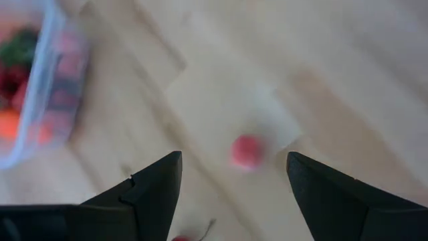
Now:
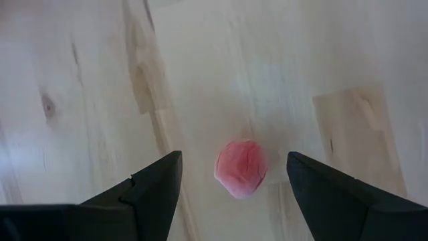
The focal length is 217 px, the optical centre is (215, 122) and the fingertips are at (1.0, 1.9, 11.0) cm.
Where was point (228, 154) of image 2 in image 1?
[235, 146]
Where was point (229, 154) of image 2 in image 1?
[236, 146]
